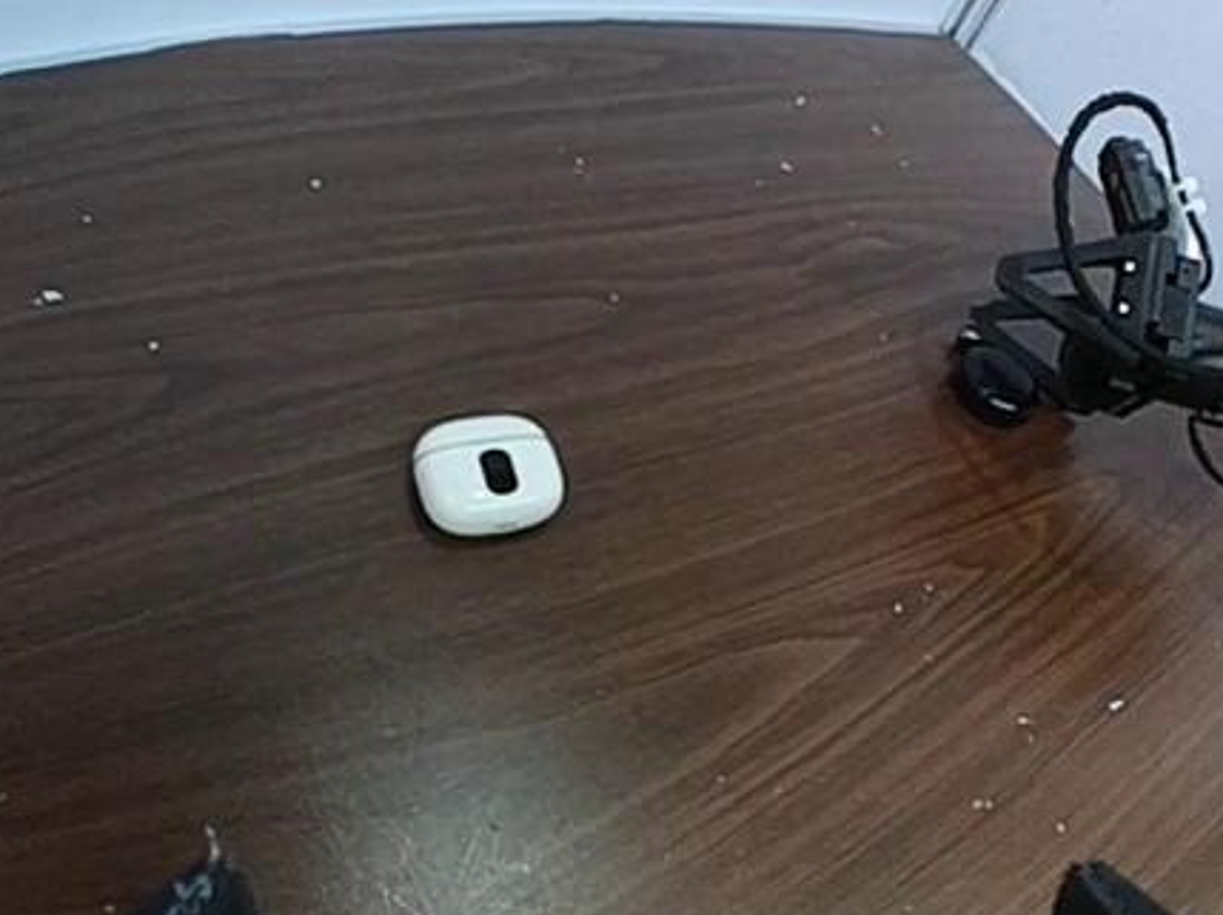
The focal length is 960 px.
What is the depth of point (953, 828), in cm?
33.9
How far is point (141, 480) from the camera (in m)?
0.32
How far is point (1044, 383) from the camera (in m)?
0.48
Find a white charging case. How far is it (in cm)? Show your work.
Location: (488, 468)
Endpoints: (418, 485), (559, 465)
Apparent span = sqrt((559 - 418)**2 + (485 - 465)**2) = 142 px
True span ~ 5.3 cm
Distance = focal length * true span / apparent span = 960 * 5.3 / 142 = 35.8 cm
